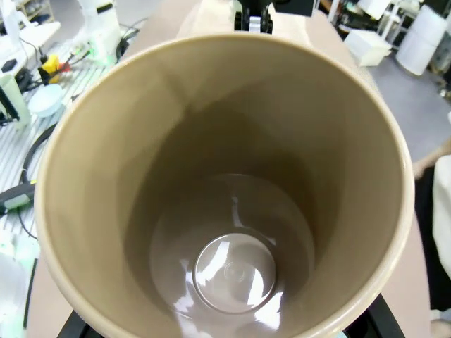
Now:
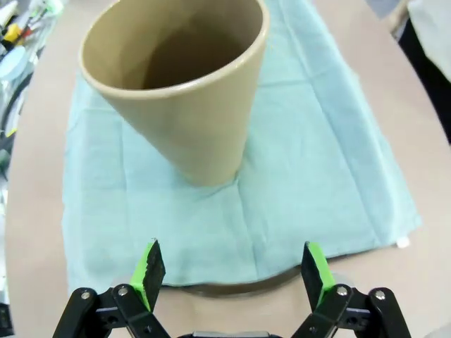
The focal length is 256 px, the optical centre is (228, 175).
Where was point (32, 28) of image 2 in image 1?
[71, 66]
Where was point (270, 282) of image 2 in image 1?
out of view
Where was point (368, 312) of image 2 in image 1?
on the gripper
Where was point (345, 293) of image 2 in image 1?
out of view
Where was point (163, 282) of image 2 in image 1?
out of view
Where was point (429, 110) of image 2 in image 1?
[422, 263]
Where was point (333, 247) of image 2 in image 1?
out of view
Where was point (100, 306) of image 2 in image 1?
on the gripper
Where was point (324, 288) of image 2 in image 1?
out of view
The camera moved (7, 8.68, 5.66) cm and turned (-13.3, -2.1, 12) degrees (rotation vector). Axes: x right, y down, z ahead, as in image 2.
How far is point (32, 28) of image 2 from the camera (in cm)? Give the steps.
Same point in image 1: (71, 66)
Lens distortion: too large to triangulate
Depth by eye ≈ 55.8 cm
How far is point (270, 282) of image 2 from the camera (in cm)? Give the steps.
Same point in image 1: out of view, so can't triangulate
Depth by eye ≈ 19.3 cm
